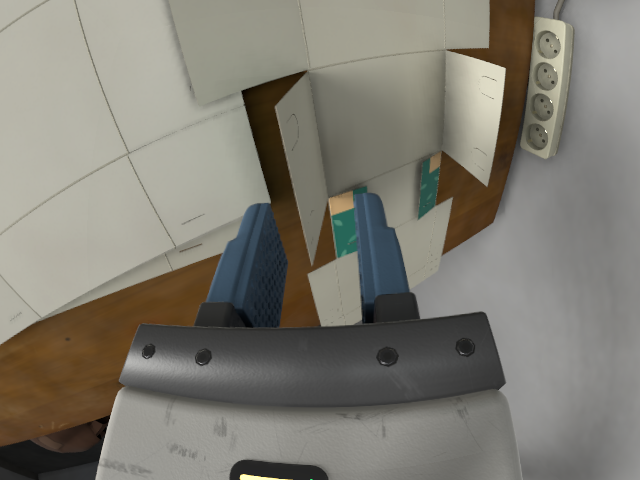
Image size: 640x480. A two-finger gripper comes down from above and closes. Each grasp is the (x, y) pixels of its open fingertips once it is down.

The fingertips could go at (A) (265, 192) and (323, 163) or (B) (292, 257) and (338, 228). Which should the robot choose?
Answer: A

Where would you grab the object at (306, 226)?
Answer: [[256, 184], [326, 155]]

